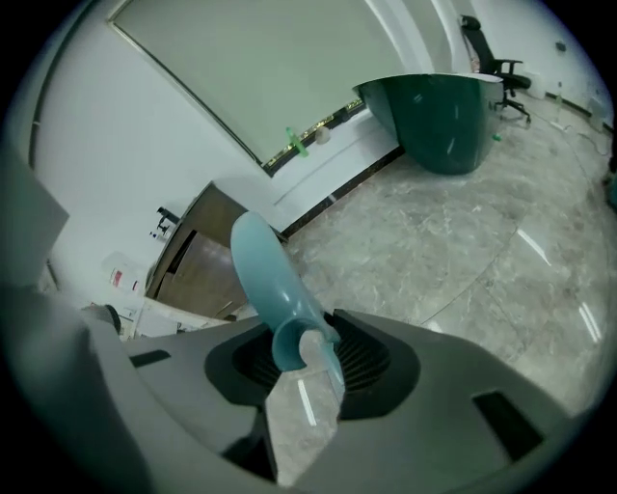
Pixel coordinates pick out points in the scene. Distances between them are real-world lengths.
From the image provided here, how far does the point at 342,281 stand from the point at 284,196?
0.724 meters

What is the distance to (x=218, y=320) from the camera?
1296 millimetres

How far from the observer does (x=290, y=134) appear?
83.8 cm

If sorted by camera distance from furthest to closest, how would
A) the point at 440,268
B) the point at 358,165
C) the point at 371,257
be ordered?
1. the point at 358,165
2. the point at 371,257
3. the point at 440,268

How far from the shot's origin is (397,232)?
760mm

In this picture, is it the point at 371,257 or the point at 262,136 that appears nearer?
the point at 371,257

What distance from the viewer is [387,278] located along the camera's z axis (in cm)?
67.0

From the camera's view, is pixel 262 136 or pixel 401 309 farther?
pixel 262 136

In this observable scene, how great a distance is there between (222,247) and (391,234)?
892 mm

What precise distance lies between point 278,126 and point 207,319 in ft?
6.660

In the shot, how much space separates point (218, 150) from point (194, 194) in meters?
0.350

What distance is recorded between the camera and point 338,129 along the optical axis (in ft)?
3.045

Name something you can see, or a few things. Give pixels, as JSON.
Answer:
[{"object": "handle grip", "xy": [271, 280]}]

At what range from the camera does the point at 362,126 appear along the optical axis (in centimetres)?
84.7

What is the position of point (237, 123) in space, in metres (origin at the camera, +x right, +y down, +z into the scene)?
(-0.501, -0.832, 0.774)

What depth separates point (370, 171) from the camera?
1.095 meters

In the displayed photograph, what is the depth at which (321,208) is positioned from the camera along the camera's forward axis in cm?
121.0

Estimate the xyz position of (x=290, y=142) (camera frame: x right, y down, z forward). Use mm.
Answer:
(-149, -761, 964)
